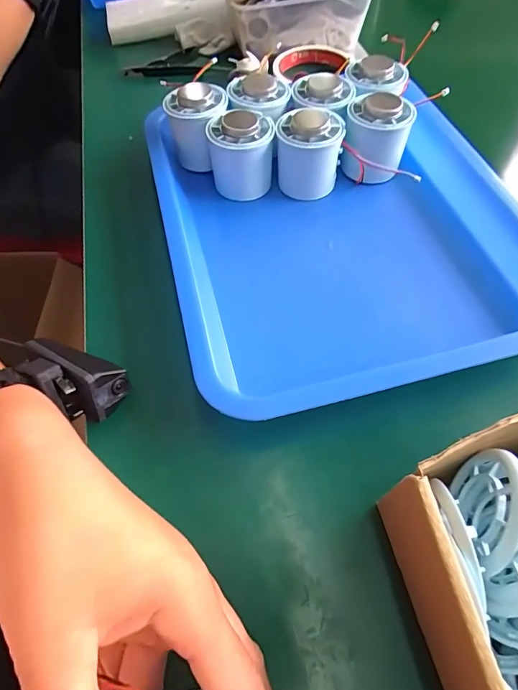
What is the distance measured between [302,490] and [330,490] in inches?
0.63

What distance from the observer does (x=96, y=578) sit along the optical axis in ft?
0.49

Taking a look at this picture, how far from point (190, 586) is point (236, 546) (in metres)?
0.07

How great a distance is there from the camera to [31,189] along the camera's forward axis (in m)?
0.71

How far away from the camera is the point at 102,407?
0.24 metres

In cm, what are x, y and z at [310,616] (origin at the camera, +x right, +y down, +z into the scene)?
(2.6, 13.5, 20.4)

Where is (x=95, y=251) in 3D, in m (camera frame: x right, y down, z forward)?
(-0.195, -0.112, 0.489)

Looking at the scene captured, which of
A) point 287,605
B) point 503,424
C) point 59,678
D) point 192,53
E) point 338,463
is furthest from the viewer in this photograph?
point 192,53

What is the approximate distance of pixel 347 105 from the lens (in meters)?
0.34

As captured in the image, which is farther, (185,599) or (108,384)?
(108,384)

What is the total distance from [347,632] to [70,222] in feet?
2.55

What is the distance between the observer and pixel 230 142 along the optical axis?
321mm

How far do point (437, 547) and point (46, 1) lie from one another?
2.424 ft

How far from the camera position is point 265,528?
0.730 feet

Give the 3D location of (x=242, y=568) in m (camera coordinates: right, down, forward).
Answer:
(-0.009, 0.118, 0.217)

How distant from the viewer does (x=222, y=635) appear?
0.517 ft

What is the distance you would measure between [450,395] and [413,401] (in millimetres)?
27

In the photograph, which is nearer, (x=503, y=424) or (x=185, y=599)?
(x=185, y=599)

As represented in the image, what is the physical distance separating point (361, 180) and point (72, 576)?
34.8 cm

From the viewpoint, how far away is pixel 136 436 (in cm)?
25.9

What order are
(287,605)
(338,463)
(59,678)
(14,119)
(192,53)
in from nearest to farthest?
(59,678) < (287,605) < (338,463) < (192,53) < (14,119)

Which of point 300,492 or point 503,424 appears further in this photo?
point 300,492

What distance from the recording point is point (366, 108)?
337 mm
